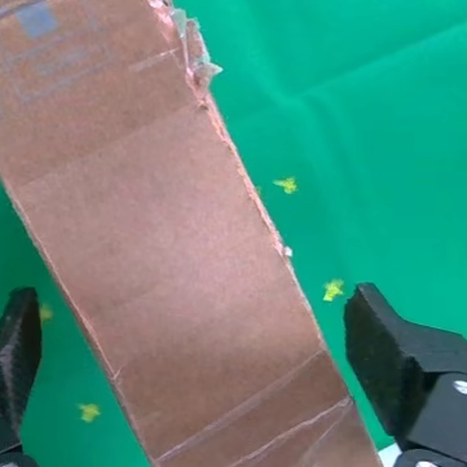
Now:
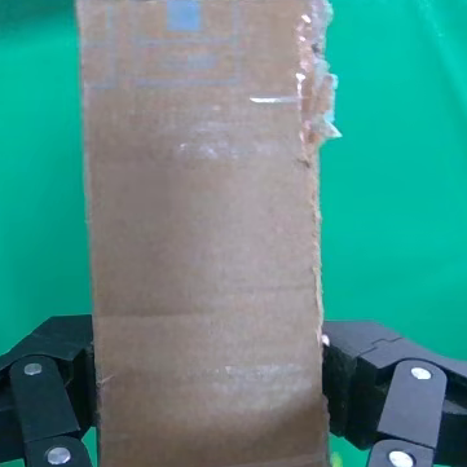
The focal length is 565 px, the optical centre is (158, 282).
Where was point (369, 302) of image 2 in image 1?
[387, 92]
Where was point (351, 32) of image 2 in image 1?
out of view
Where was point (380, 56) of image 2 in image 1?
out of view
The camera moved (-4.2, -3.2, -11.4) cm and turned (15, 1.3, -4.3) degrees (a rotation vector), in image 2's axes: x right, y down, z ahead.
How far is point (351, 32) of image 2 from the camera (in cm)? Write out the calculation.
In image 1: out of view, so can't triangulate
Estimated depth ≈ 52.9 cm
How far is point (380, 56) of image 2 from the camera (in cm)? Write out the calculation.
In image 1: out of view, so can't triangulate
Estimated depth ≈ 53.4 cm
